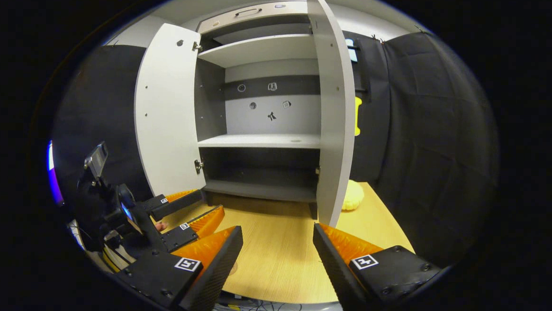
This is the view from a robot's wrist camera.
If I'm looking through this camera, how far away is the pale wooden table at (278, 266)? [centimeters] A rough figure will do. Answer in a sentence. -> The pale wooden table at (278, 266) has a depth from the camera of 33 centimetres.
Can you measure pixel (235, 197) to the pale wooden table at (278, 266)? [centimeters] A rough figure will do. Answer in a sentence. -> Pixel (235, 197) and the pale wooden table at (278, 266) are 46 centimetres apart.
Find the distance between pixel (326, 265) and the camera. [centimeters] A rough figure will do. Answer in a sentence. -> The distance between the camera and pixel (326, 265) comes out to 8 centimetres.
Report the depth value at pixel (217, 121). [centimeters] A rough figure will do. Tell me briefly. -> Pixel (217, 121) is at a depth of 65 centimetres.
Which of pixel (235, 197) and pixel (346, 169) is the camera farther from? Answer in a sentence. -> Out of pixel (235, 197) and pixel (346, 169), the one further from the camera is pixel (235, 197).
